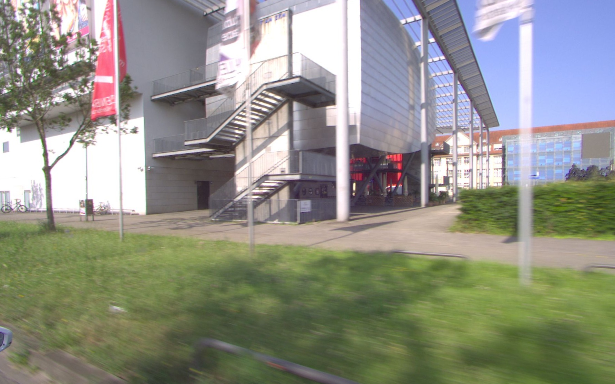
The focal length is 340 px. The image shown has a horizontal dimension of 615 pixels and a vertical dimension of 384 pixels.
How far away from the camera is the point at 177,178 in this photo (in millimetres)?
26620

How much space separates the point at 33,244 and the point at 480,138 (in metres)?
75.8

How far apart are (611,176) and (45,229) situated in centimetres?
1856

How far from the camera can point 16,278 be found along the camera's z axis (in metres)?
5.26

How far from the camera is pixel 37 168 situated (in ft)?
112

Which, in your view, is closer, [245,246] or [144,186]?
[245,246]

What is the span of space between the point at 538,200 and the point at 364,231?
5.46 meters

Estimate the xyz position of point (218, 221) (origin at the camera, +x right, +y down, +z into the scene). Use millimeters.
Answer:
(-4504, 1444, 17149)

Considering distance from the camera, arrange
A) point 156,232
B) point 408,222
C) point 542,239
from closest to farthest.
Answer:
point 542,239 < point 156,232 < point 408,222

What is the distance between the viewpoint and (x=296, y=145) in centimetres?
2207

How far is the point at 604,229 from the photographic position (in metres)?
9.10

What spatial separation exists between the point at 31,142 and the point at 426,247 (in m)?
41.5

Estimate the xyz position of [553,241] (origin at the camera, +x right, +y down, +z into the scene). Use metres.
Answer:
(6.74, 1.30, 9.14)

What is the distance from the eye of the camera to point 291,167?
701 inches

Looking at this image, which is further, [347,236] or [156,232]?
[156,232]

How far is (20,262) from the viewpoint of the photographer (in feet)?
20.4

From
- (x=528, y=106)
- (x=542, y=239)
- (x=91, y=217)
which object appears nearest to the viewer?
(x=528, y=106)

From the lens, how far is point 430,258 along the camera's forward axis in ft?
22.1

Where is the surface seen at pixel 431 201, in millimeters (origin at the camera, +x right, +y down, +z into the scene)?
(11439, 857, 30994)

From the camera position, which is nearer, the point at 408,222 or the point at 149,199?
the point at 408,222

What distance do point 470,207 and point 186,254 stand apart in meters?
8.70

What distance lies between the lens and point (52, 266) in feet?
20.9

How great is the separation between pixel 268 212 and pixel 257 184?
2588mm
